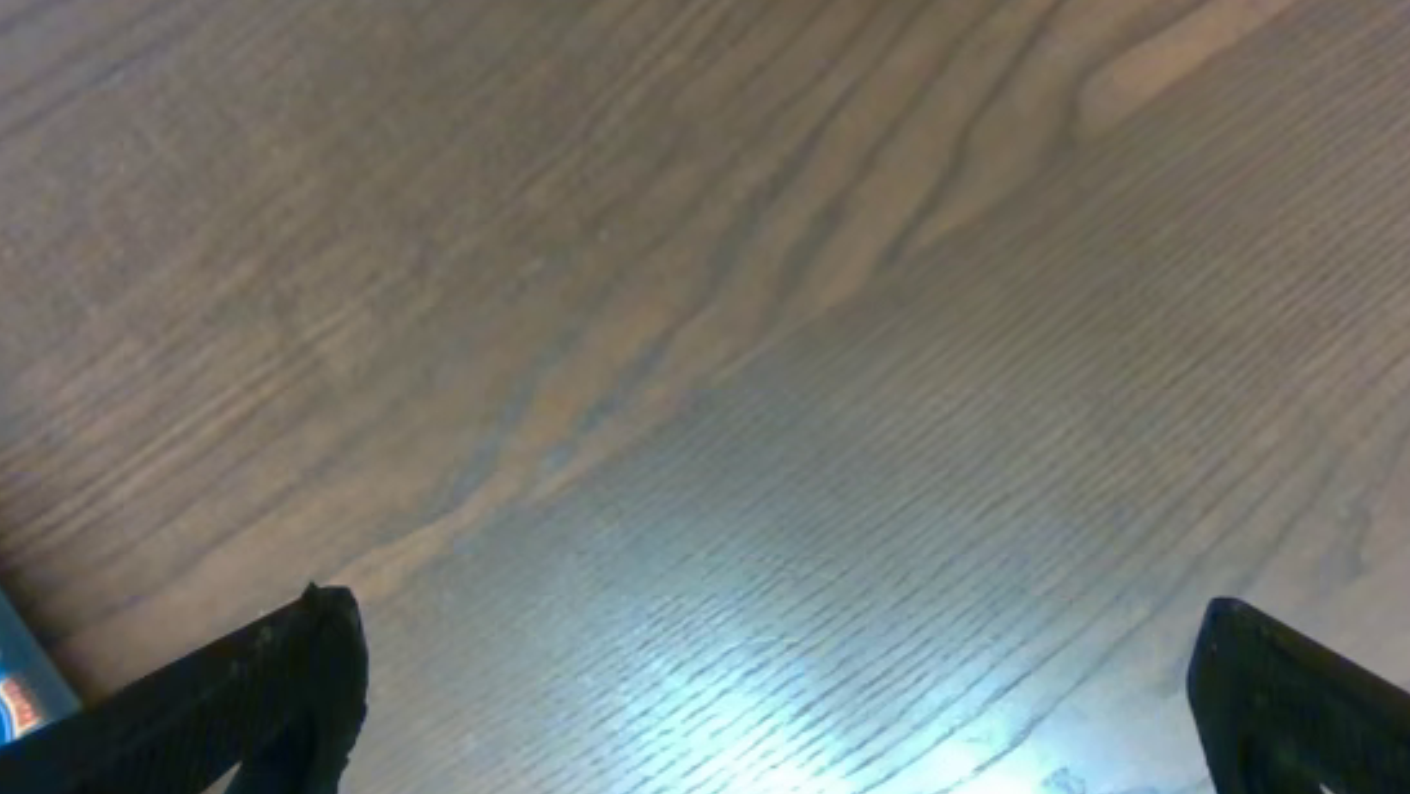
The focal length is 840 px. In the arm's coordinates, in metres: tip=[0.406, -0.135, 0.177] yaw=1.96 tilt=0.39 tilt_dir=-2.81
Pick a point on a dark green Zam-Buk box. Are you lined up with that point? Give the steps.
Dark green Zam-Buk box: pixel (14, 692)
Going straight down, the gripper lands at: (764, 436)
Offset right in the image ~ -0.239 m
Offset up in the image ~ -0.081 m
Image right, in the arm's axes = (cos(yaw), sin(yaw)) = (cos(1.96), sin(1.96)) = (-0.379, 0.925)
Image up, in the arm's axes = (-sin(yaw), cos(yaw)) = (-0.925, -0.379)
Move = offset right * image right + offset up * image up = -0.239 * (-0.379, 0.925) + (-0.081) * (-0.925, -0.379) = (0.166, -0.190) m
Target = tip + move = (0.406, -0.135) + (0.166, -0.190) = (0.572, -0.325) m
Length of the move = sqrt(0.166**2 + (-0.190)**2) = 0.252 m
Lined up (within 0.02 m)? 0.252 >= 0.02, so no
